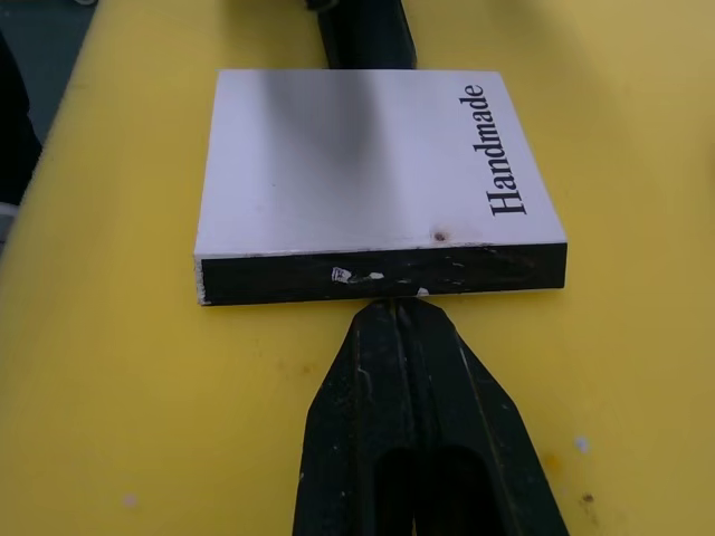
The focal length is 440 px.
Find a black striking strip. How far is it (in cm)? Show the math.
Pixel: (480, 274)
Edge pixels: (198, 282), (565, 265)
Span in pixels = √((565 - 198)² + (282 - 265)²) = 367 px
Physical span ≈ 8.3 cm
Distance = focal length · physical span / span in pixels = 440 · 8.3 / 367 = 10.0 cm
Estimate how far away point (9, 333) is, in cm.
9.1
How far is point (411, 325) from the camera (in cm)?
8.6
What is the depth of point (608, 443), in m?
0.089
